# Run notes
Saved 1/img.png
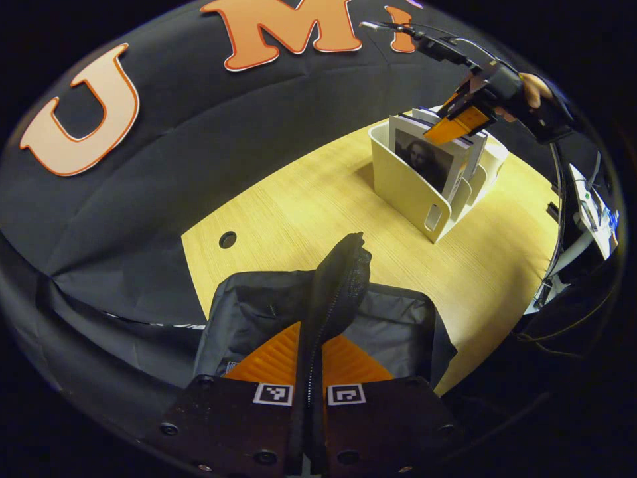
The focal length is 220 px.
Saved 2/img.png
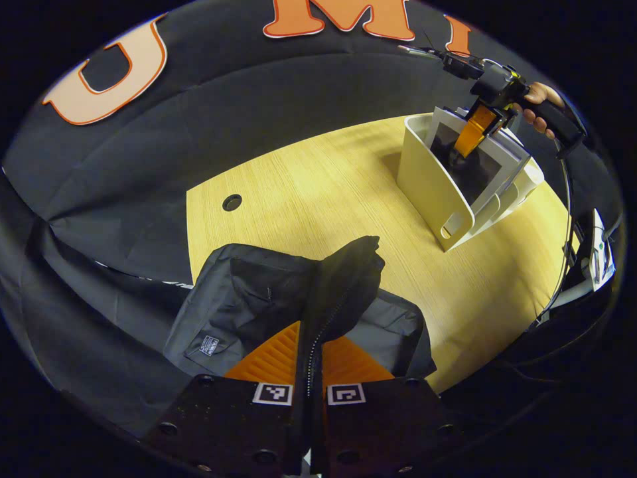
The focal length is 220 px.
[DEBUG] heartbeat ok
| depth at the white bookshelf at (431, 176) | 0.360m |
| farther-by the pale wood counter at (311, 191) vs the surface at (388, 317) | 0.217m |
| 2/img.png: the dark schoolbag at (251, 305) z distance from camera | 0.347m |
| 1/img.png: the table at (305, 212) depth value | 0.557m |
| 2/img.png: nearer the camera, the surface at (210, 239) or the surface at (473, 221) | the surface at (473, 221) |
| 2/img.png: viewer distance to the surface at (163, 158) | 0.414m |
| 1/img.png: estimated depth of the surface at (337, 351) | 0.102m |
